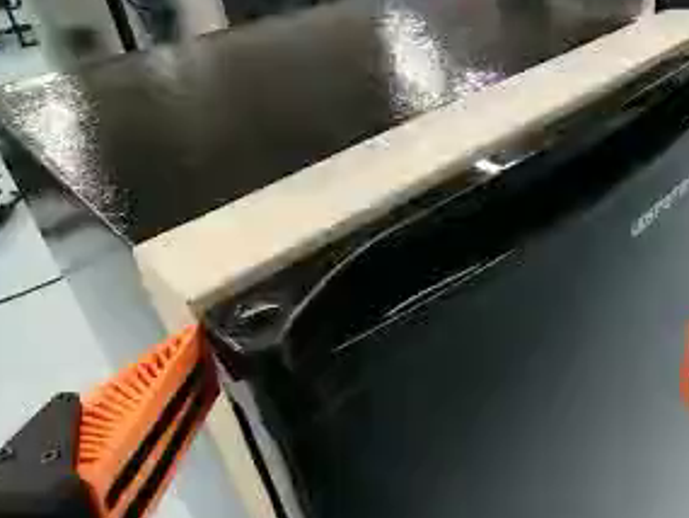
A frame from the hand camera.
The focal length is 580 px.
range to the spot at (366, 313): 18 cm
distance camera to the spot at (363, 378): 18 cm
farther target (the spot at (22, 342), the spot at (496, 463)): the spot at (22, 342)
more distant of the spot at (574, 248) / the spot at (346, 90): the spot at (346, 90)
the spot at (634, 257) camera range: 28 cm
